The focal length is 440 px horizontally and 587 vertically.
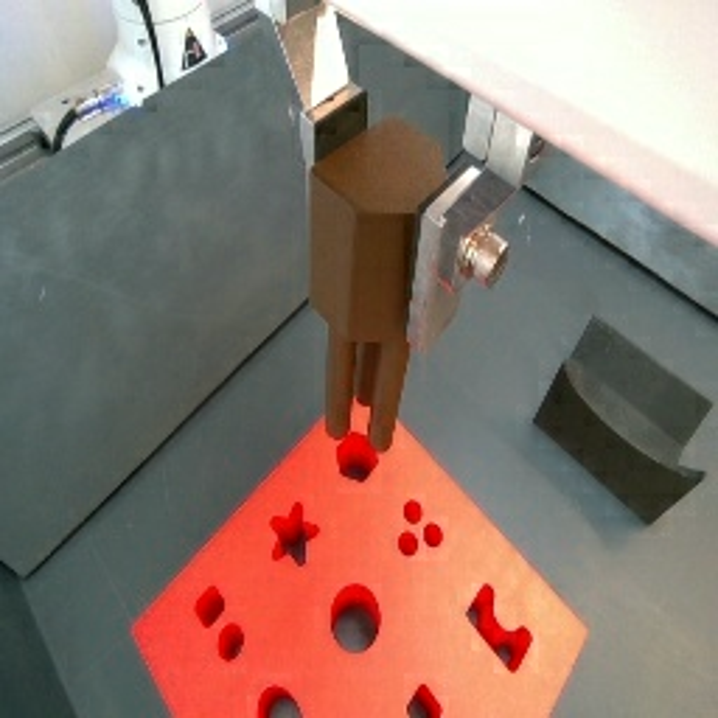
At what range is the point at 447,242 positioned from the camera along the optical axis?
10.7 centimetres

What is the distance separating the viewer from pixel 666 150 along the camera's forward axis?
0.06 meters

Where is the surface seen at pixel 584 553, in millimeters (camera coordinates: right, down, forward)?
(203, 125, 378)

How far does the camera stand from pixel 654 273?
519 mm

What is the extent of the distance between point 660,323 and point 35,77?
2.911 ft

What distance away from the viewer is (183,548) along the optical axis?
0.38 metres

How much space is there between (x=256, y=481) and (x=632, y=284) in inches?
18.14

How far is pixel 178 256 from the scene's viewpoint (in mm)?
417

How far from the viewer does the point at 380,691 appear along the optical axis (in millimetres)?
288

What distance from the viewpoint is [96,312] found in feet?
1.25

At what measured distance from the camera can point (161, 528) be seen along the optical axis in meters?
0.39

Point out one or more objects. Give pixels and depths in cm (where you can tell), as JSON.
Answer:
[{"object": "red board", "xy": [284, 604], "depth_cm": 31.2}, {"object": "dark grey fixture", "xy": [624, 419]}]

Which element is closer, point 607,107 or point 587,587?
point 607,107

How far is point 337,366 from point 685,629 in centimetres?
36.5

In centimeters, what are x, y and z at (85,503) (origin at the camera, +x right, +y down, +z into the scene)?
(-23.4, 9.4, 38.4)

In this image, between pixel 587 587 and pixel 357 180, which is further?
pixel 587 587

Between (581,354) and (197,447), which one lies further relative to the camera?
(581,354)

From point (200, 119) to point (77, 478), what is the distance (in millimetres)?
272
